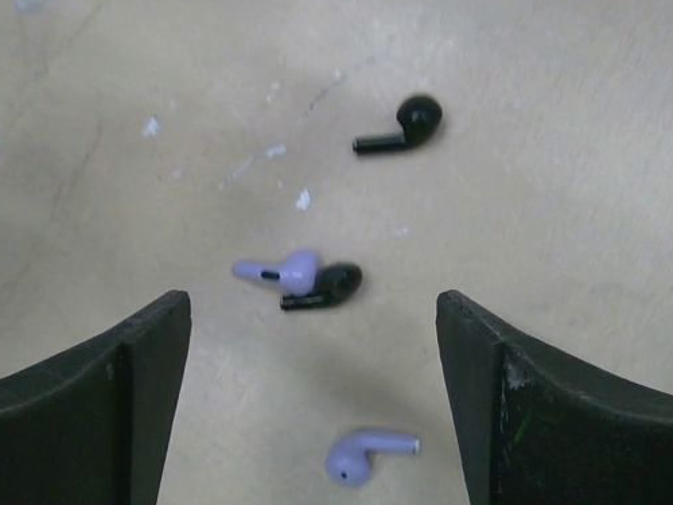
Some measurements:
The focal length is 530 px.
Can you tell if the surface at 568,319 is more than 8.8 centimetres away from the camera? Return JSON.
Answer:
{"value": true}
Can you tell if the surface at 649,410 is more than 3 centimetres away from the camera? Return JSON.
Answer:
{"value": true}
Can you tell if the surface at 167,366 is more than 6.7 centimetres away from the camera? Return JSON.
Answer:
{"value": true}
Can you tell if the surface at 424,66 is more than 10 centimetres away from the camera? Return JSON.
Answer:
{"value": true}
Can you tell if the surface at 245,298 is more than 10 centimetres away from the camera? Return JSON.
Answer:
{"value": true}
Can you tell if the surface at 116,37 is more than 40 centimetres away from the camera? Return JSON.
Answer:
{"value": false}
